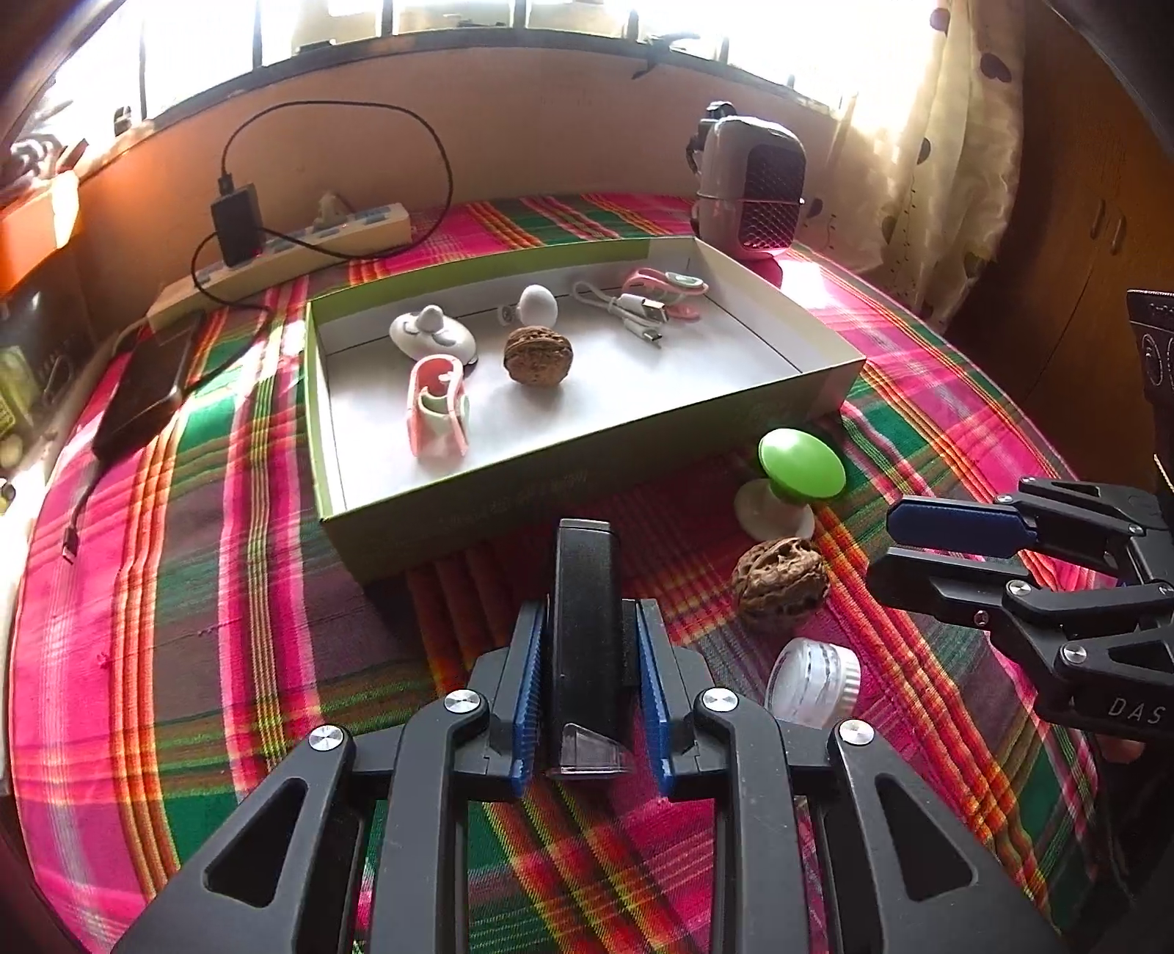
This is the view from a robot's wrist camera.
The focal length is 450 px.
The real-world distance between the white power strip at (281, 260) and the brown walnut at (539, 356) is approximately 28.1 cm.
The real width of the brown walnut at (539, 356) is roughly 2.9 cm.
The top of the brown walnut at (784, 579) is 2.8 cm above the table.
